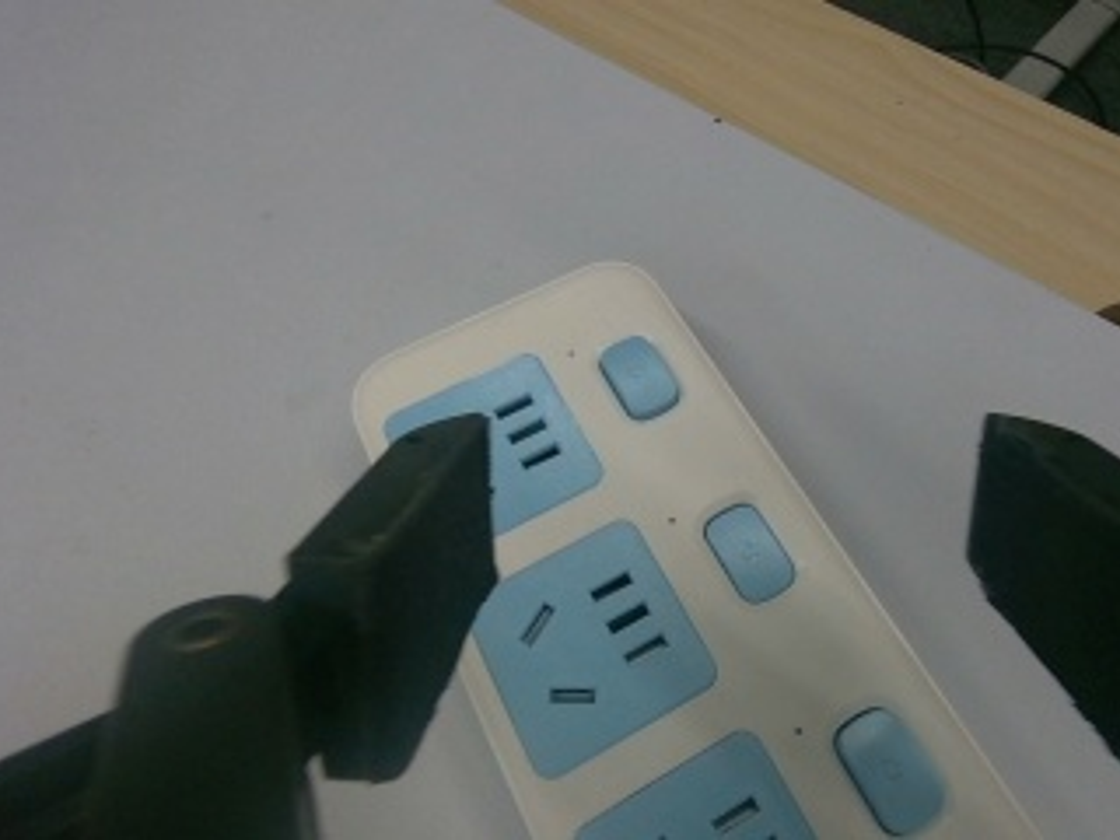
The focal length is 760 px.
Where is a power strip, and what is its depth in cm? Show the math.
Pixel: (705, 691)
Edge pixels: (493, 743), (820, 521)
Size in pixels = sqrt((820 - 493)^2 + (743 - 521)^2) = 395 px
Real size ≈ 6.9 cm
Distance = focal length * real size / size in pixels = 760 * 6.9 / 395 = 13.3 cm
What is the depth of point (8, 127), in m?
0.236
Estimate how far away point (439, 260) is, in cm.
21.0
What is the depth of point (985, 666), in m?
0.159
